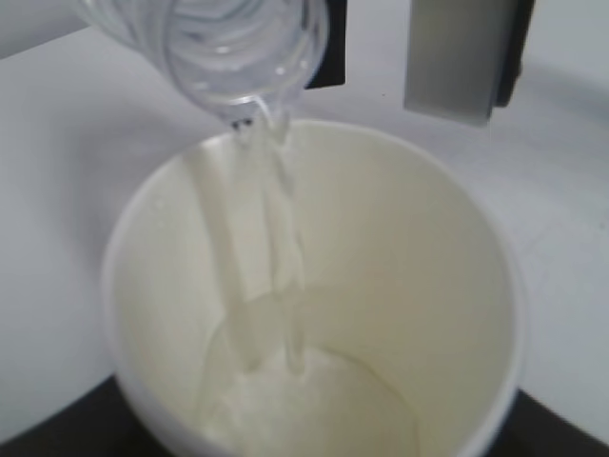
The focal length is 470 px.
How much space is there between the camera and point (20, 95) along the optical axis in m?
0.334

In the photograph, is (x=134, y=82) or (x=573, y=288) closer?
(x=573, y=288)

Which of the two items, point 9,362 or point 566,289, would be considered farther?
point 566,289

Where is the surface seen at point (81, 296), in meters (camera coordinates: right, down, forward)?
(-0.106, 0.040, 0.223)

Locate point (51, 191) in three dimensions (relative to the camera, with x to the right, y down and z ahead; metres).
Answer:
(-0.145, -0.012, 0.271)

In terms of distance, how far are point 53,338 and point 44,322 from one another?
0.035 feet

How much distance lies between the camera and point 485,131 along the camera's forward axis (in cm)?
33.1

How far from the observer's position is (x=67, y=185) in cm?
27.4

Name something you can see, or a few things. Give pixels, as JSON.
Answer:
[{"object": "cup", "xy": [401, 266]}]

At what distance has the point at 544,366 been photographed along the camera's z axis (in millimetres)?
215

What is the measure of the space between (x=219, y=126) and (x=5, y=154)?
131mm

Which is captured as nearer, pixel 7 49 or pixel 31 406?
pixel 31 406

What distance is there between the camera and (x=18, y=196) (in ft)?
0.879

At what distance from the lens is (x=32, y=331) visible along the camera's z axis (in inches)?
8.30

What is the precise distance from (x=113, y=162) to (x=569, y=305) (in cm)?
26.7

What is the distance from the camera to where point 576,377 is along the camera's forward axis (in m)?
0.212

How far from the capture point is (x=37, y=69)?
1.166ft

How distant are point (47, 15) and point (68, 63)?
2.30 inches
